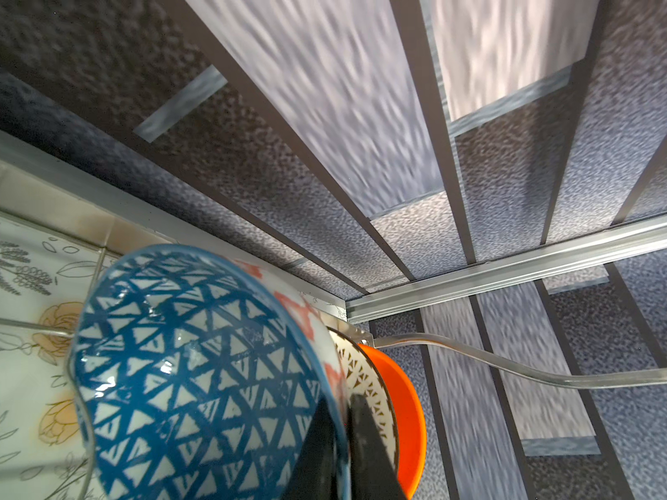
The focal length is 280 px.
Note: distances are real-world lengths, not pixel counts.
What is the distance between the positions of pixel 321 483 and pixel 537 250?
444mm

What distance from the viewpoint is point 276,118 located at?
18.4cm

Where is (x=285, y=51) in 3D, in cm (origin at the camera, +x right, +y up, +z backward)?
(-2.5, 9.9, -15.0)

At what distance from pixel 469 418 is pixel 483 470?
2.22 inches

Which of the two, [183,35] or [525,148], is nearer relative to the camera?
[183,35]

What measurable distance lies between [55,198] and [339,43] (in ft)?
0.471

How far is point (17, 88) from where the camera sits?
14.8cm

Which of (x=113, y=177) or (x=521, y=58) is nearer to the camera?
(x=521, y=58)

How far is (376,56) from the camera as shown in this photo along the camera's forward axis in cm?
15.8

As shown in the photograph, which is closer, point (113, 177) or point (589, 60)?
point (589, 60)

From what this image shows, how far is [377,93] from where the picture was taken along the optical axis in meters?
0.177

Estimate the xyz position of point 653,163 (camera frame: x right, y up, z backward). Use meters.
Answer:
(0.308, 0.078, -0.264)

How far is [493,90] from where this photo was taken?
0.185 meters

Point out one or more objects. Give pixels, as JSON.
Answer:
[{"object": "blue triangle-patterned bowl", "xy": [194, 381]}]

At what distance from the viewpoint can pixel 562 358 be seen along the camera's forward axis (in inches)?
14.41

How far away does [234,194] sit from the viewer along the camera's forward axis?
24.0 centimetres

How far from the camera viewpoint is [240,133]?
19.0 cm

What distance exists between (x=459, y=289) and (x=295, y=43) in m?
0.386
